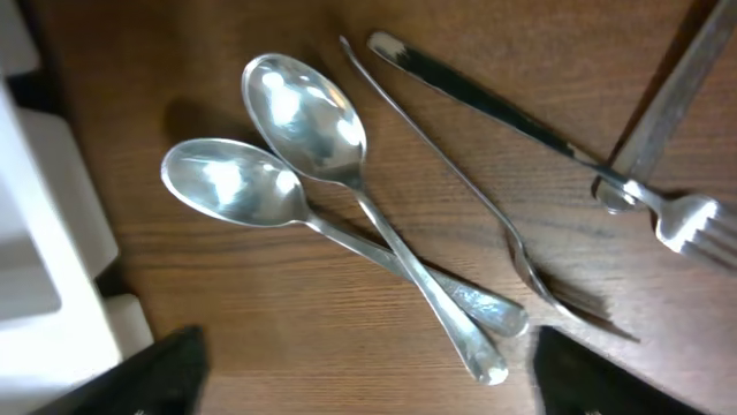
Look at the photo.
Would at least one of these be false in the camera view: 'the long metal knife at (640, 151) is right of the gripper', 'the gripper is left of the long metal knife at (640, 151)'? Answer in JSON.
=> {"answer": "no"}
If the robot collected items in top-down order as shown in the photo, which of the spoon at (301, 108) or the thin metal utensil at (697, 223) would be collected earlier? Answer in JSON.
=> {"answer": "the spoon"}
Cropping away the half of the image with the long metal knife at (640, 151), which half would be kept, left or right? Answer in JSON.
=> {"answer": "left"}
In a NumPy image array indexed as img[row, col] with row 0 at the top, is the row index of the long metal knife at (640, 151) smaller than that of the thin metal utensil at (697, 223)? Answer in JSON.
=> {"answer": "yes"}
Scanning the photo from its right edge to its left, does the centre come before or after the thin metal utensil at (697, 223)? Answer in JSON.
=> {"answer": "after"}
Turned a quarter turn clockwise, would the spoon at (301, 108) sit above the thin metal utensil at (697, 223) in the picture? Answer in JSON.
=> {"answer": "yes"}
